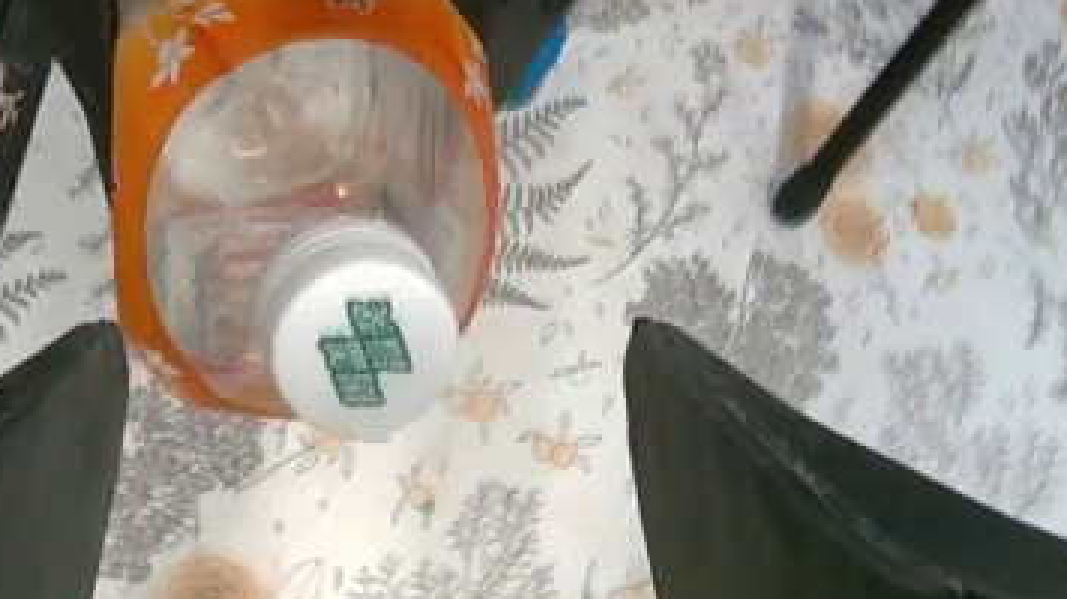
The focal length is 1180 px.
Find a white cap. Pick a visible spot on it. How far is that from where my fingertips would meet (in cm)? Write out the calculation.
Where the fingertips would meet: at (376, 347), depth ≈ 14.9 cm
White cap: at (358, 330), depth ≈ 17.6 cm
Ahead = object depth - fingertip depth = 17.6 - 14.9 = 2.7 cm
Right of the fingertips ≈ -0.3 cm
Down from the fingertips ≈ 0.1 cm
Straight-line distance = sqrt(ahead^2 + right^2 + down^2) = sqrt(2.7^2 + (-0.3)^2 + 0.1^2) = 2.7 cm
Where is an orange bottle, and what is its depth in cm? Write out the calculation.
Pixel: (304, 109)
Edges: (118, 181), (496, 181)
Apparent size = 496 - 118 = 378 px
Actual size ≈ 7.3 cm
Depth = focal length * actual size / apparent size = 1180 * 7.3 / 378 = 22.8 cm
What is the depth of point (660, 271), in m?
0.488
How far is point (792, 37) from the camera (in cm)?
53.8
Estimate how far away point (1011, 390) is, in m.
0.488
